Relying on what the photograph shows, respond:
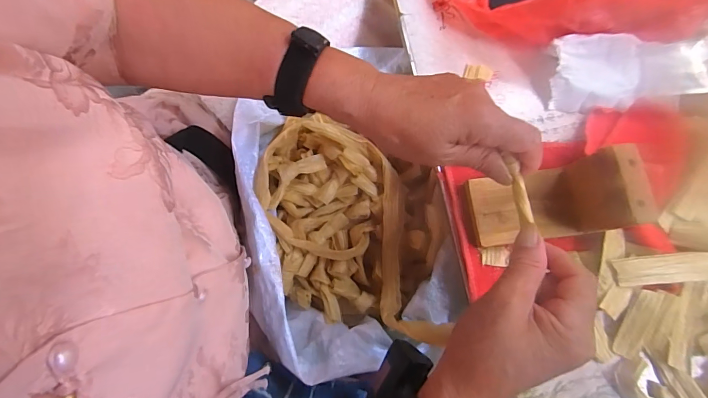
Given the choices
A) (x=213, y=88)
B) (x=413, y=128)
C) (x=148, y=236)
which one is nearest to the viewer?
(x=148, y=236)

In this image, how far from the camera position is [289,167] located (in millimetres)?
423

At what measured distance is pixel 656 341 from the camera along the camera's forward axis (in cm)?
32.1

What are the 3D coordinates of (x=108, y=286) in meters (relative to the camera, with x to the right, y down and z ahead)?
(-0.120, 0.043, 0.187)

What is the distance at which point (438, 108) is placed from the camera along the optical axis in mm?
254

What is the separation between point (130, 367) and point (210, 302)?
7.9 cm

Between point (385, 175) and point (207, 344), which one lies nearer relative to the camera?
point (207, 344)

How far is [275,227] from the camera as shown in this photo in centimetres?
39.6

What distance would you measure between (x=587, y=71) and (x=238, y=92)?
0.315 meters

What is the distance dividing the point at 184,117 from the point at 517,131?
1.138 feet

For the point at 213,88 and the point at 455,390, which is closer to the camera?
the point at 455,390

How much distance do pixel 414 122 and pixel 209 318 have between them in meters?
0.196

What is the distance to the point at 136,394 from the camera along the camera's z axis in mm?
196

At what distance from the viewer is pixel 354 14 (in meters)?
0.442

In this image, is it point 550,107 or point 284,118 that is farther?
point 284,118

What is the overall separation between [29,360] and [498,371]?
22.8 cm

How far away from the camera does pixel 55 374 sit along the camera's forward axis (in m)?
0.164

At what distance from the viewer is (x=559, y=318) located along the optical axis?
0.227 m

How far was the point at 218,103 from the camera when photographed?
1.407 feet

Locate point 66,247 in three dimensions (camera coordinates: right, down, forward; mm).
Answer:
(-126, 21, 168)

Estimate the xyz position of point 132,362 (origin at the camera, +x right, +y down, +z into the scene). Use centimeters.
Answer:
(-11.3, 8.4, 19.6)

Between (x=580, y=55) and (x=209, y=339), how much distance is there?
1.299ft

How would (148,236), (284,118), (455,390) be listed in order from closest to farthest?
(148,236)
(455,390)
(284,118)
